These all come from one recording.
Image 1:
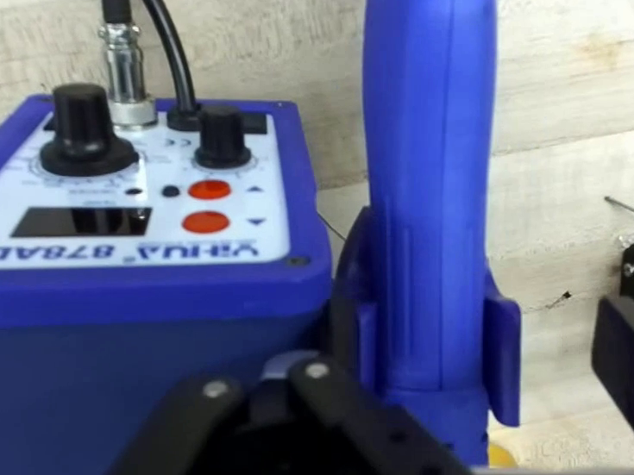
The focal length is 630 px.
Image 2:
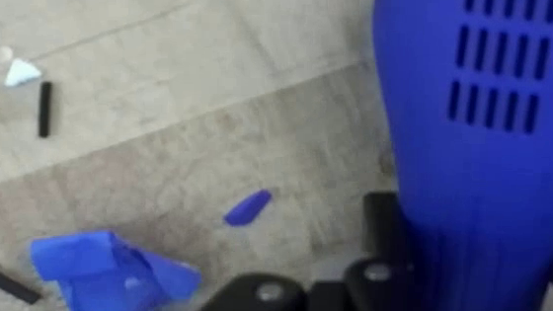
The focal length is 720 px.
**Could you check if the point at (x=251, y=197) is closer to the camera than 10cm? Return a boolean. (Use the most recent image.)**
False

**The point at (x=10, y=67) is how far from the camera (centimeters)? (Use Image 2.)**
18.2

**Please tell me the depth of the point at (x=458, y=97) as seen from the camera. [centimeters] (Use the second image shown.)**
13.3

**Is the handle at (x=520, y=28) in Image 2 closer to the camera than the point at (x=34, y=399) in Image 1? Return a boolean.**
True

